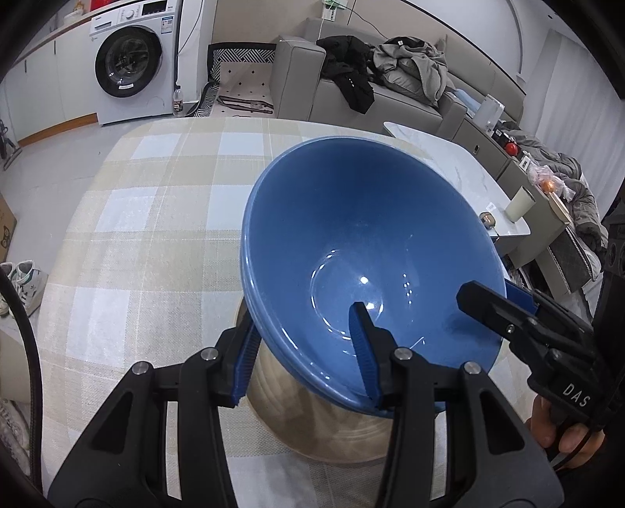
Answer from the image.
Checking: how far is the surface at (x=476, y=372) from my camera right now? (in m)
0.060

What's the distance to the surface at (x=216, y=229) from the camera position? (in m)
0.305

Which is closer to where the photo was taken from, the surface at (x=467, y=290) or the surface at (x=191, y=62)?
surface at (x=467, y=290)

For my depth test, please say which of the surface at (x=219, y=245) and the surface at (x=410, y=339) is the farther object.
surface at (x=219, y=245)

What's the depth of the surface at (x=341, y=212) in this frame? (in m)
0.193

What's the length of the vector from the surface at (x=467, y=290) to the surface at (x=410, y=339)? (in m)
0.065

